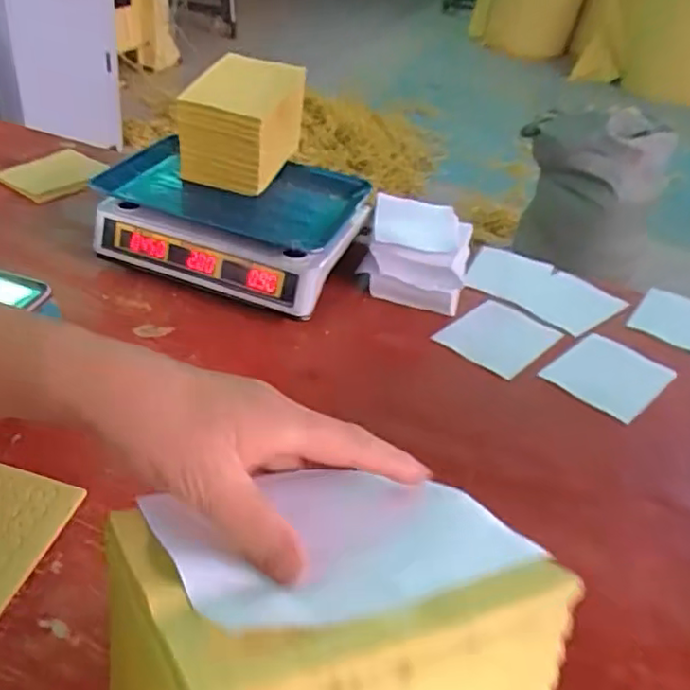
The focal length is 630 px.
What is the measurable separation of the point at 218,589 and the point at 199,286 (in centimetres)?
60.1

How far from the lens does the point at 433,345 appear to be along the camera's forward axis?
0.813 m

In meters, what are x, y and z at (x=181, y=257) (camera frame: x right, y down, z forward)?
(-0.211, -0.110, 0.782)

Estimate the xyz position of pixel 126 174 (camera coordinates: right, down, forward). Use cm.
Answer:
(-29.3, -22.6, 81.1)

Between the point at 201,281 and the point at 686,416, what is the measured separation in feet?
1.924

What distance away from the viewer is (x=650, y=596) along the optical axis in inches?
21.47

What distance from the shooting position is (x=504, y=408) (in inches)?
28.56

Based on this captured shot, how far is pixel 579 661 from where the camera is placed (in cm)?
48.0

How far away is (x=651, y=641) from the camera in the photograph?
20.15 inches

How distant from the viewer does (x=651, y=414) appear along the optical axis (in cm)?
76.6

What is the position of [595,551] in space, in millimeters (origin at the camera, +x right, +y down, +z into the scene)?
(210, 178, 568)

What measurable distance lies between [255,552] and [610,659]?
0.363m

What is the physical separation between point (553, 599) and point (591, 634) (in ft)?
0.961

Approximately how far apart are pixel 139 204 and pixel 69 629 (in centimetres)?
53.0

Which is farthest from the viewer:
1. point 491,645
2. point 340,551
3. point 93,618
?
point 93,618

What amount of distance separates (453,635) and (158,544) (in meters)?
0.121

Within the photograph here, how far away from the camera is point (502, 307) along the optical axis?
0.907 metres

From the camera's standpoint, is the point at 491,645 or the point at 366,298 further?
the point at 366,298

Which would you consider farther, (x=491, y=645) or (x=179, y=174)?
(x=179, y=174)

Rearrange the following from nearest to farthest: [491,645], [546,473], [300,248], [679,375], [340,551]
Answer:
[491,645] < [340,551] < [546,473] < [300,248] < [679,375]

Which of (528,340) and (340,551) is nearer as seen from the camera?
(340,551)

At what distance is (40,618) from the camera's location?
1.424 ft

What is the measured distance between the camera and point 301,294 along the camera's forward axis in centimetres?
75.1
